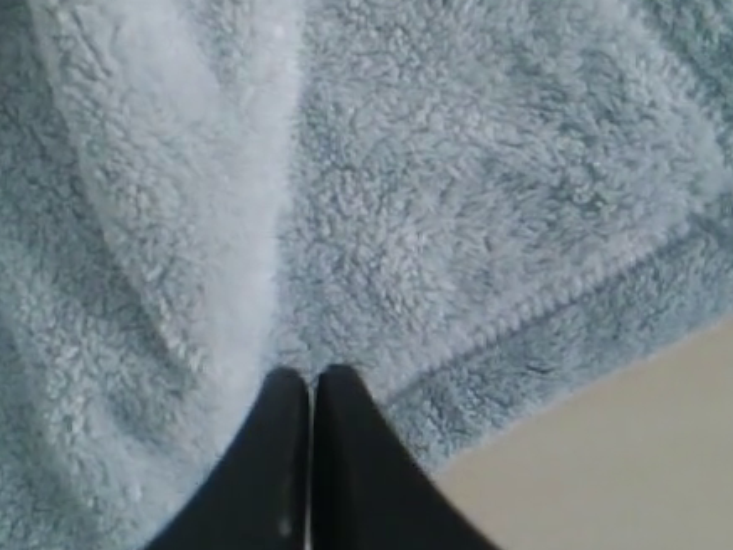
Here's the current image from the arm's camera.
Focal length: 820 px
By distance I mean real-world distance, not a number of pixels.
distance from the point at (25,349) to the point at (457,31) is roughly 11.2 centimetres
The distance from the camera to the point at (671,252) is 16.2 centimetres.
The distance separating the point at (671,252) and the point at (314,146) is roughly 7.1 centimetres.
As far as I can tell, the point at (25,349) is 17.7 centimetres from the camera.
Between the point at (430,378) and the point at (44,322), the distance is 8.2 centimetres.
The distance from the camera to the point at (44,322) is 17.5 centimetres.
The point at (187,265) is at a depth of 16.0 centimetres.
